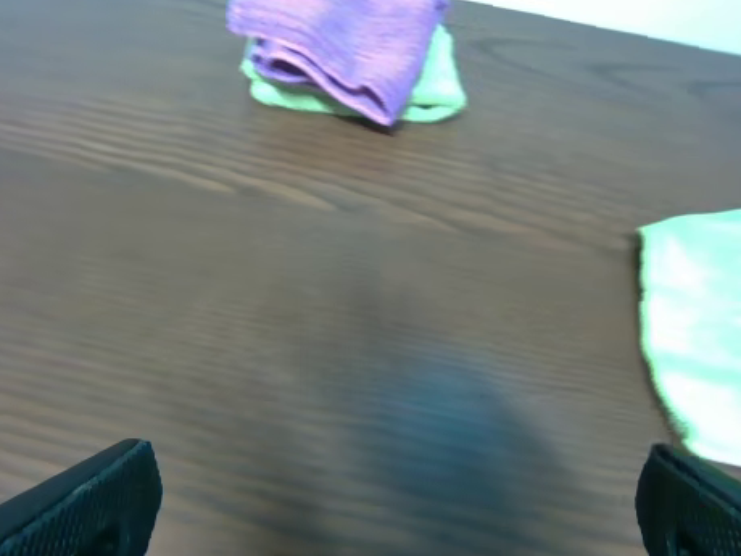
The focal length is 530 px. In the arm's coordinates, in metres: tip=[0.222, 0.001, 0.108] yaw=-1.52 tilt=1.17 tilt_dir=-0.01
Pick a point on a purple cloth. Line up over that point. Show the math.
Purple cloth: pixel (342, 41)
Spot straight below the gripper: below the image
Offset right in the image ≈ -0.026 m
Offset up in the image ≈ 0.314 m
Image right, in the arm's axes = (cos(yaw), sin(yaw)) = (cos(-1.52), sin(-1.52)) = (0.051, -0.999)
Image up, in the arm's axes = (-sin(yaw), cos(yaw)) = (0.999, 0.051)
Move = offset right * image right + offset up * image up = -0.026 * (0.051, -0.999) + 0.314 * (0.999, 0.051) = (0.312, 0.042) m
Target = tip + move = (0.222, 0.001) + (0.312, 0.042) = (0.534, 0.043) m
Length of the move = sqrt(0.312^2 + 0.042^2) = 0.315 m
Already lined up (within 0.02 m)? 0.315 >= 0.02, so no
